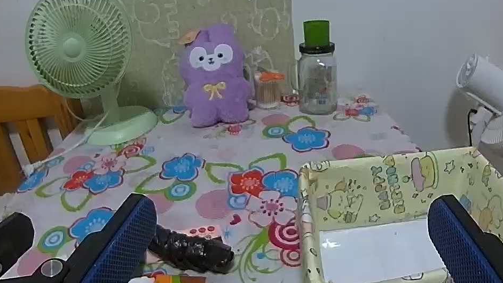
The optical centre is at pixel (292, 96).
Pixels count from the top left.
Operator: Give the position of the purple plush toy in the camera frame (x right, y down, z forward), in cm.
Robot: (-14.9, -4.2, 63.6)
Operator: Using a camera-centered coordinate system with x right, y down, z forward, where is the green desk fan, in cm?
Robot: (-35.7, -9.1, 47.3)
